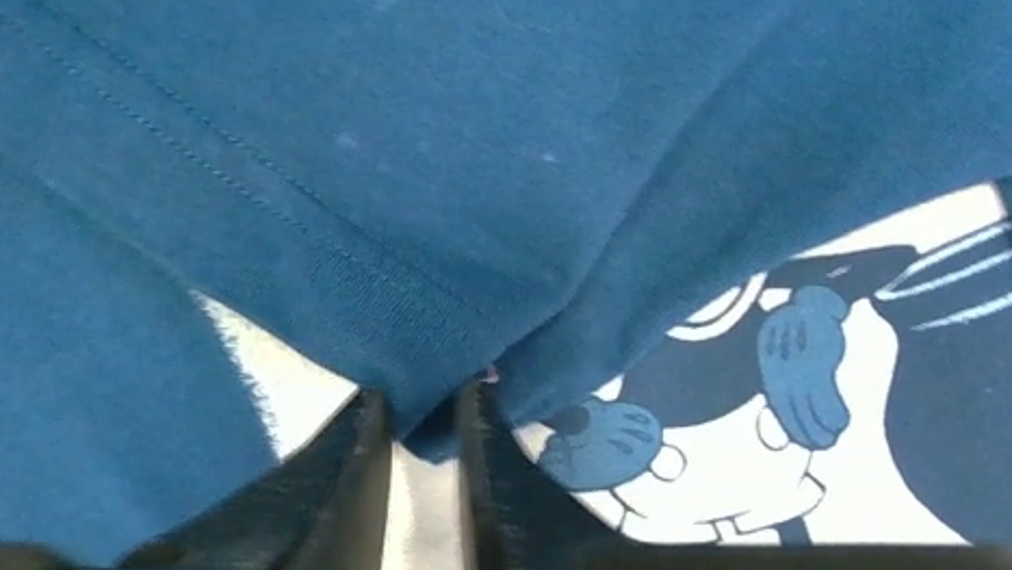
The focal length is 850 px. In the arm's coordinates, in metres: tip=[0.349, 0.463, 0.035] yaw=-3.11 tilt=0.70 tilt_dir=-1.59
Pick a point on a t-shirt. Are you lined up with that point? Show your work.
T-shirt: at (443, 81)
Going straight down, the gripper lands at: (422, 400)
Gap right in the image ≈ 0.005 m
Gap up in the image ≈ 0.054 m
Image right, in the arm's axes = (cos(yaw), sin(yaw)) = (cos(-3.11), sin(-3.11)) = (-1.000, -0.032)
Image up, in the arm's axes = (-sin(yaw), cos(yaw)) = (0.032, -1.000)
Move = gap right × image right + gap up × image up = 0.005 × (-1.000, -0.032) + 0.054 × (0.032, -1.000) = (-0.003, -0.054) m
Goal = tip + move = (0.349, 0.463) + (-0.003, -0.054) = (0.346, 0.409) m
Length of the move = √((-0.003)² + (-0.054)²) = 0.054 m
Lined up (within 0.02 m)? 0.054 ≥ 0.02, so no
